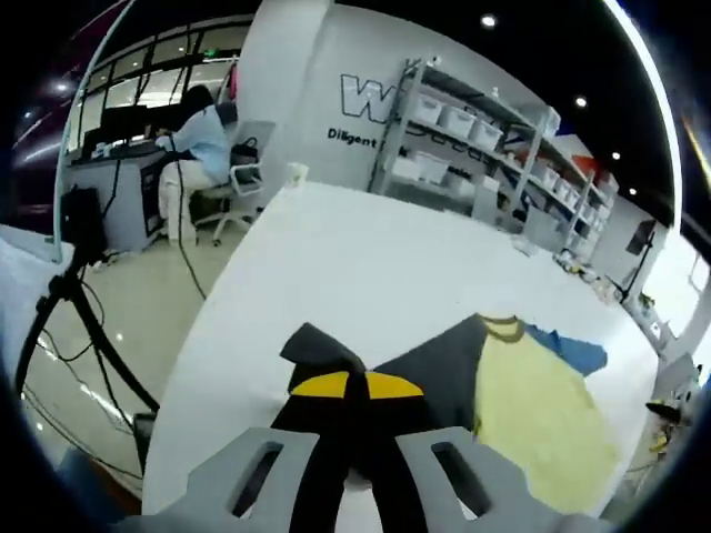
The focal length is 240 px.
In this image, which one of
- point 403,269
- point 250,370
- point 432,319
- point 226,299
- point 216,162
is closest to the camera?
point 250,370

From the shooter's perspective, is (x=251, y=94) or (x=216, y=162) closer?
(x=216, y=162)

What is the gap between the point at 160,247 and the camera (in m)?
1.40

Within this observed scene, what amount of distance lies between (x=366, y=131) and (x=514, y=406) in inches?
101.35

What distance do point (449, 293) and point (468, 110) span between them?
2.79 m

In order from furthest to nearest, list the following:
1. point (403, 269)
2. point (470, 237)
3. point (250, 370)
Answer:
point (470, 237) → point (403, 269) → point (250, 370)

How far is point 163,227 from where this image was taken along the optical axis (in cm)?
142.4

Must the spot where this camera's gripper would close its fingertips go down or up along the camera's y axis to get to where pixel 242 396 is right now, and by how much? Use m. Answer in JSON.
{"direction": "down", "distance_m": 0.081}

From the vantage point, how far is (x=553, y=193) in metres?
2.13

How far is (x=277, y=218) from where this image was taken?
0.54 meters

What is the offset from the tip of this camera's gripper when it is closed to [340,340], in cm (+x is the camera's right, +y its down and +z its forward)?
(-2.3, 4.5, 16.7)

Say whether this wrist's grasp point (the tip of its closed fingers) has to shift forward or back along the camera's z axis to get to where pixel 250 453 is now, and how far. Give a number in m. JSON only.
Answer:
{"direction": "back", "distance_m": 0.079}

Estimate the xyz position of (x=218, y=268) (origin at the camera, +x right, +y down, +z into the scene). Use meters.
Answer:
(-0.995, 0.016, 1.441)

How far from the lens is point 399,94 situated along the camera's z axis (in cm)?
198.4

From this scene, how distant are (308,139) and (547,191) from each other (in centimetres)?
293.0

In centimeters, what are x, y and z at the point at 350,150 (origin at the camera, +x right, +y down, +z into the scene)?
(-10.7, -123.2, 231.4)

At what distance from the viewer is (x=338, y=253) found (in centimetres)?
47.3

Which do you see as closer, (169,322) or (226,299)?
(226,299)

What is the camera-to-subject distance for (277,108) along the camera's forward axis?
1.78m

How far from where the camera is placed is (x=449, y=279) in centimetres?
50.1

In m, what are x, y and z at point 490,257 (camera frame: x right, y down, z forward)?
(0.440, -0.030, 0.716)

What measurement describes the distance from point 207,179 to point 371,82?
1.87m

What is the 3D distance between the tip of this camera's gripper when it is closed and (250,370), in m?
0.16

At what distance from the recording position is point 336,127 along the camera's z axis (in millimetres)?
2158

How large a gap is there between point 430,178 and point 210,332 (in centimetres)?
236.0

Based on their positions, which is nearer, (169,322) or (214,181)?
(169,322)

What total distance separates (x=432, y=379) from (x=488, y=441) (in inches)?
4.56
